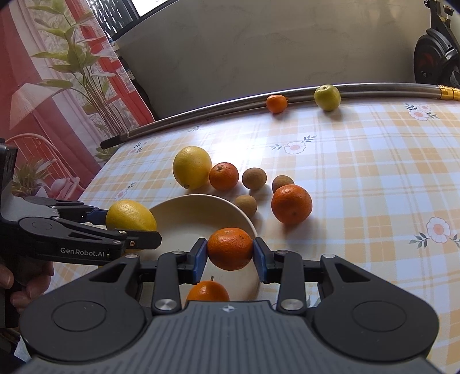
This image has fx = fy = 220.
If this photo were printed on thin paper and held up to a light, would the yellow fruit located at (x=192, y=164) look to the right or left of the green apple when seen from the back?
Right
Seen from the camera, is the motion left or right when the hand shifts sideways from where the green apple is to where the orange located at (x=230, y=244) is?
Left
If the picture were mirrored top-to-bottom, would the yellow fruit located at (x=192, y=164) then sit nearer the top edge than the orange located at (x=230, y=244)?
No
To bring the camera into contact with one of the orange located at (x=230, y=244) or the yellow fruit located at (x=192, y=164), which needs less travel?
The orange
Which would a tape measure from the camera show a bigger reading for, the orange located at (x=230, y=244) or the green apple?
The green apple
